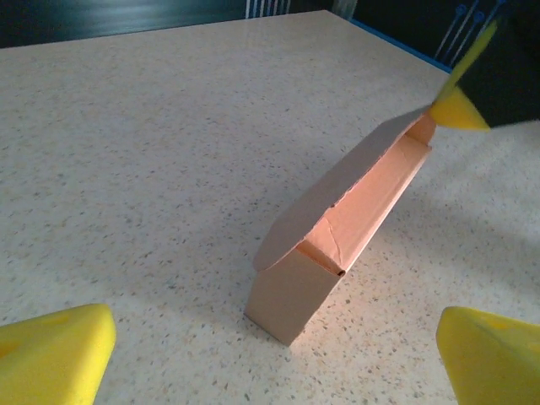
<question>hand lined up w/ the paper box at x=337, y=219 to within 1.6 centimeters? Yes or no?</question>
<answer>no</answer>
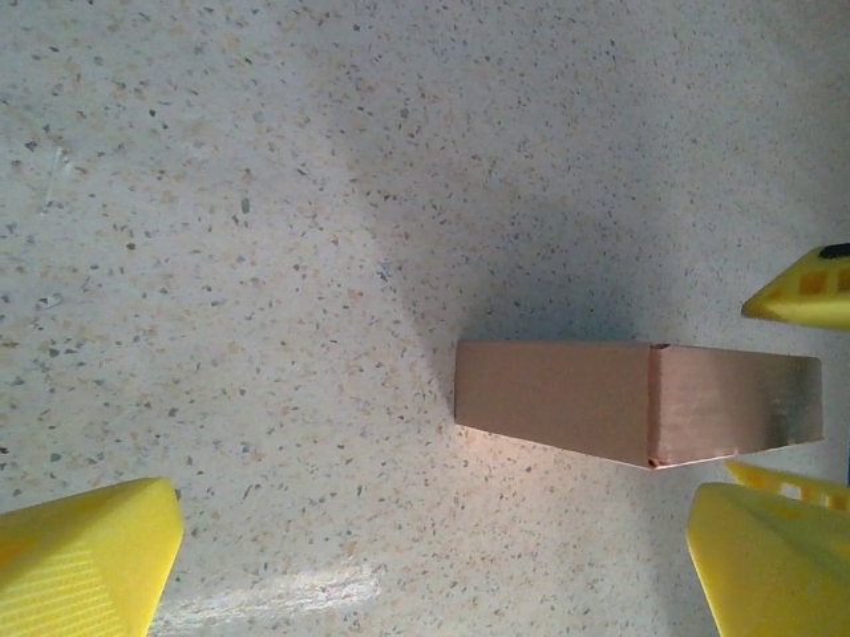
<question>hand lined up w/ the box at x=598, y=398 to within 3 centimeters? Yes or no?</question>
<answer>no</answer>
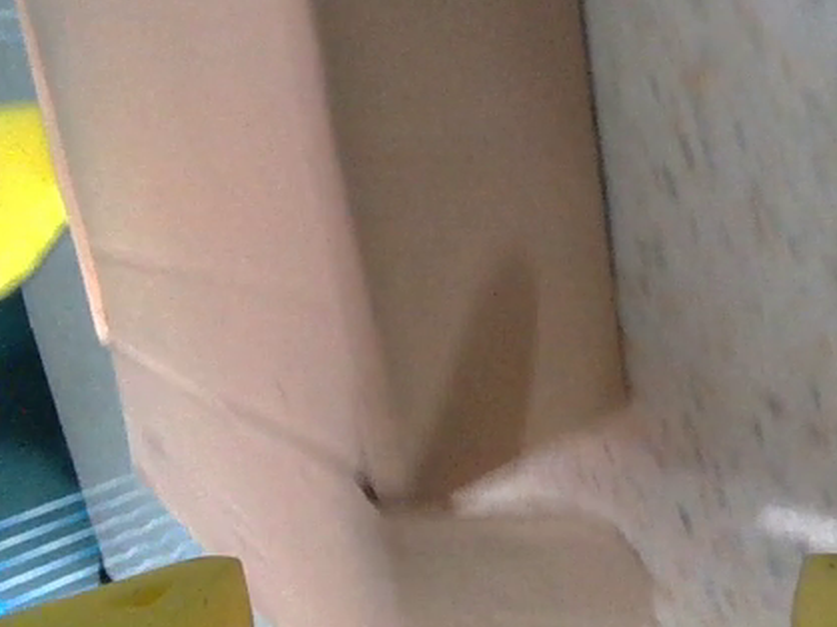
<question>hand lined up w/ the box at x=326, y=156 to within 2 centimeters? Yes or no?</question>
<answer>no</answer>
